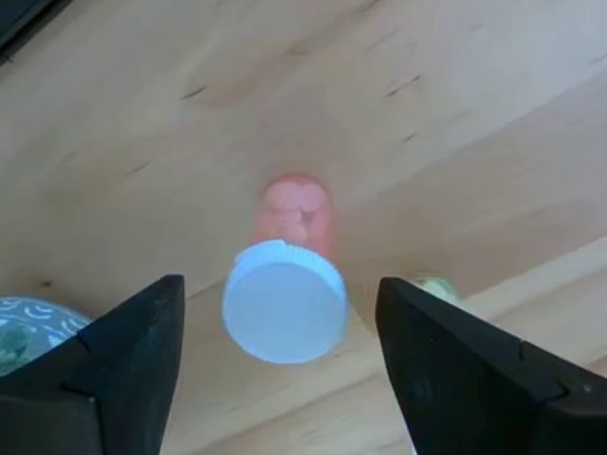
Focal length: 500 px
Of the pair the spot at 438,437 and the spot at 306,82, the one farther out is the spot at 306,82.
Of the pair the spot at 277,335 and the spot at 381,128, the one farther out is the spot at 381,128.
Of the pair the spot at 538,329 and the spot at 334,297, the one farther out is the spot at 538,329.
